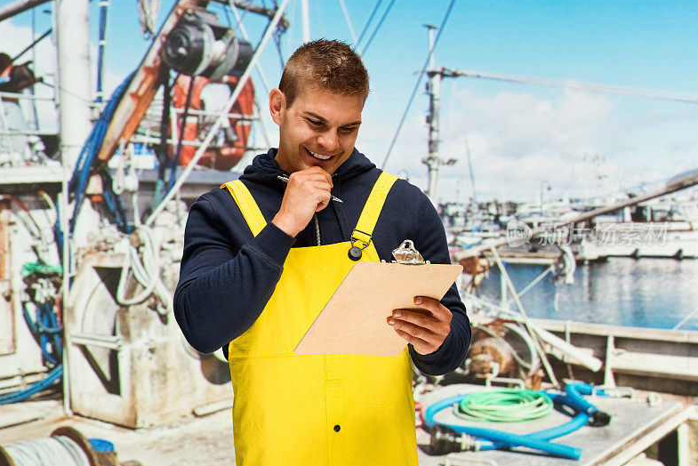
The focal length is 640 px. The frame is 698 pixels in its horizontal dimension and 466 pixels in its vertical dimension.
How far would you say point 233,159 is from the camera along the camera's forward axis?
3479 millimetres

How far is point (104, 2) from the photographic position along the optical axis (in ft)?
10.2

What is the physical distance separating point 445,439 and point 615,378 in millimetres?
996

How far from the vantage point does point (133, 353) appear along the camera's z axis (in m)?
3.01

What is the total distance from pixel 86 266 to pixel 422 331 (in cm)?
246

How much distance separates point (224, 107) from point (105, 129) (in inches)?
24.3

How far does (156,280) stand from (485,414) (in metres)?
1.70

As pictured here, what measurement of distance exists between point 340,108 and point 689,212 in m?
2.53

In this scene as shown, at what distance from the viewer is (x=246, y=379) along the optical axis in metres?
1.03

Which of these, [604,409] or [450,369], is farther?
[604,409]

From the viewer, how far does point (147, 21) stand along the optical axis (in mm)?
3182

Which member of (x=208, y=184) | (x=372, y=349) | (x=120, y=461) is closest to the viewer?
(x=372, y=349)

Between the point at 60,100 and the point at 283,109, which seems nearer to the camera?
the point at 283,109

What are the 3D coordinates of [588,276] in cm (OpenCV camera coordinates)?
(119, 21, 318)

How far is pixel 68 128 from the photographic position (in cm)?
300

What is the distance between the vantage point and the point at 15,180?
2.83 metres

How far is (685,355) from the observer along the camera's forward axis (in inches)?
117

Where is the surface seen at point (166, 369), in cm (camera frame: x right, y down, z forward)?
(-88, 66, 309)

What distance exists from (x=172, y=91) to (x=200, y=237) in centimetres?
245

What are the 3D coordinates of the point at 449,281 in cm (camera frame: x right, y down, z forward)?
(15, 7, 93)

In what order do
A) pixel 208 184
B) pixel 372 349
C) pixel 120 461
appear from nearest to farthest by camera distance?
pixel 372 349 < pixel 120 461 < pixel 208 184

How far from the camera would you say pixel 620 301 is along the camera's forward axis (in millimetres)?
3083
